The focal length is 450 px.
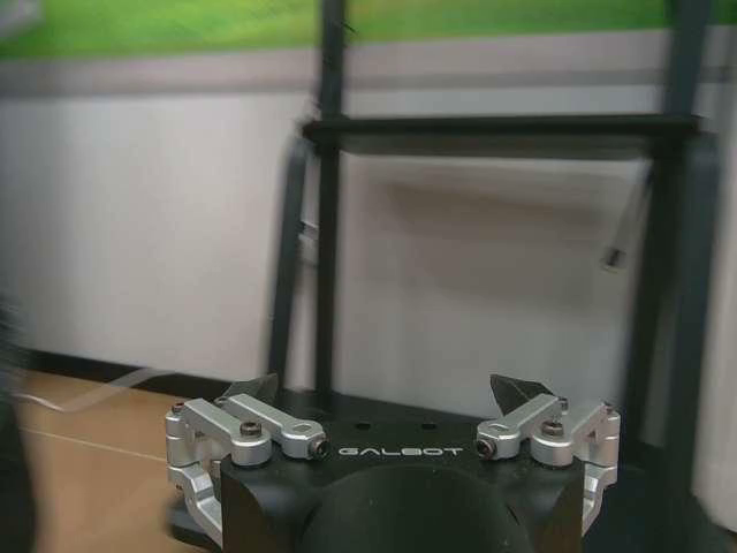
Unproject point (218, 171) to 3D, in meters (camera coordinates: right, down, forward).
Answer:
(-0.311, -0.231, 0.960)

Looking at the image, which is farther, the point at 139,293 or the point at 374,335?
the point at 139,293

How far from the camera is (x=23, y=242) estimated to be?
3.734ft

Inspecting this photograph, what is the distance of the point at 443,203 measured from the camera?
2.768 ft

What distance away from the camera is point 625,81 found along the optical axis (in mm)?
735

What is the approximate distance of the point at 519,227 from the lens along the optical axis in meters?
0.814

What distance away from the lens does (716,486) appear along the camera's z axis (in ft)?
2.133

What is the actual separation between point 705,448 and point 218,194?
3.197ft

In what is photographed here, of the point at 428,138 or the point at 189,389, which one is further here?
the point at 189,389

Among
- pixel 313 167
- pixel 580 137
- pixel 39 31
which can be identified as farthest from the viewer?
pixel 39 31

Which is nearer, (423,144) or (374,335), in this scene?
(423,144)

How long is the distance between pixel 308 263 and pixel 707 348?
0.638m

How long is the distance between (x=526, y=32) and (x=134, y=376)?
3.666 ft

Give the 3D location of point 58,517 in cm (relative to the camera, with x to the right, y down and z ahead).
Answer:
(-45.3, 35.5, 66.1)

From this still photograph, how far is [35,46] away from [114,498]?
1.013 meters

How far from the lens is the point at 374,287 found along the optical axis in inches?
35.69

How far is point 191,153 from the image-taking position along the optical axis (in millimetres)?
971

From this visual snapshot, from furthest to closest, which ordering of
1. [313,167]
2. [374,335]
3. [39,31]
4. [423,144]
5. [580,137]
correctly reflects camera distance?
[39,31]
[374,335]
[313,167]
[423,144]
[580,137]

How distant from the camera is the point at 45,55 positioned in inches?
40.51

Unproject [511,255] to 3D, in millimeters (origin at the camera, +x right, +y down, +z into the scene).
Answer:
(273, -44, 825)

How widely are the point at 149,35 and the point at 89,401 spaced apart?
0.820 meters

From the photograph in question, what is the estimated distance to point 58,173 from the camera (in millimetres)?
1075

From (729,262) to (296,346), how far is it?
75.8 centimetres
